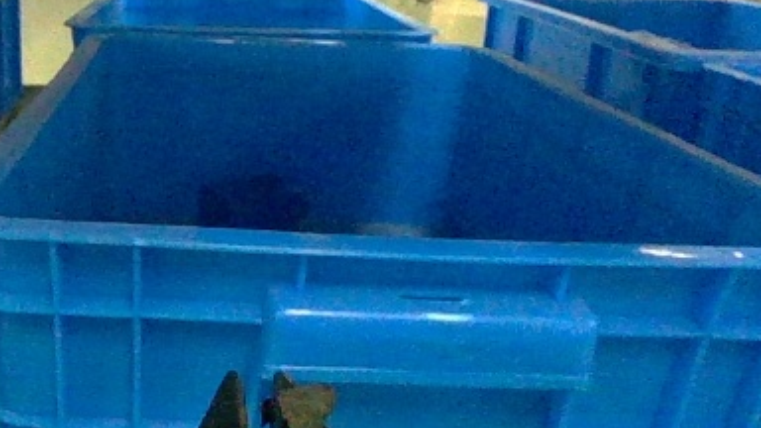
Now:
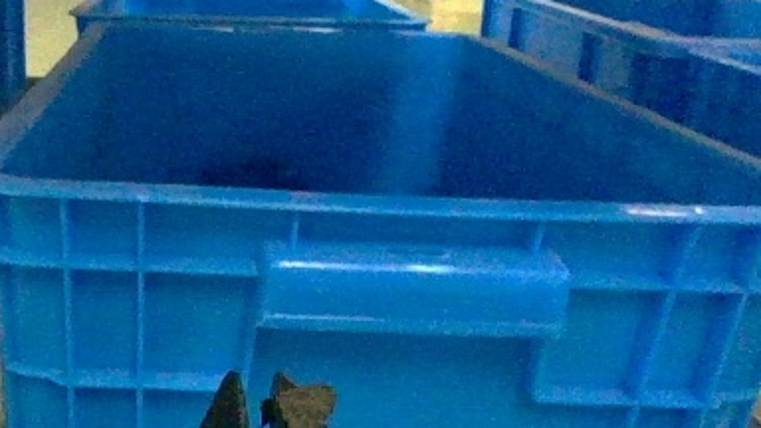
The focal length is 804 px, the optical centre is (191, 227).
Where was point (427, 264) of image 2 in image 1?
[443, 312]
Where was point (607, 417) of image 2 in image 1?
out of view
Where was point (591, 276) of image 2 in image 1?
[619, 322]
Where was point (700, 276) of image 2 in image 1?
[735, 322]
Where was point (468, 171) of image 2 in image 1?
[476, 188]
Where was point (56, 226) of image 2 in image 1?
[46, 270]
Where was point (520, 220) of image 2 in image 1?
[543, 265]
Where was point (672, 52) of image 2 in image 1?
[685, 66]
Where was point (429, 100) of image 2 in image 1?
[434, 114]
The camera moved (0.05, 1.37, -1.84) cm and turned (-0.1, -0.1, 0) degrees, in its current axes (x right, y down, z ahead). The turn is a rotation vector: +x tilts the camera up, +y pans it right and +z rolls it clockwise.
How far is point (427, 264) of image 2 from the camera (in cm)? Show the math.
Match in image 1: (443, 312)
Lens distortion: small
With the camera's turn undone = (443, 312) rotated by (0.1, 0.1, 0) degrees = (444, 311)
Shift in y = 311 - 264 = 47 px
Pixels from centre = 311 - 227 = 84 px
Depth = (focal length * move down - pixels from centre * move ahead) / shift = (804 * 1.37 - 84 * (-1.84)) / 47 = (1101.48 - (-154.56)) / 47 = 1256.04 / 47 = 26.7 cm
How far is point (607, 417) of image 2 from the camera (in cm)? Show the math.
Match in image 1: out of view, so can't triangulate
Depth by eye ~ 30.3 cm
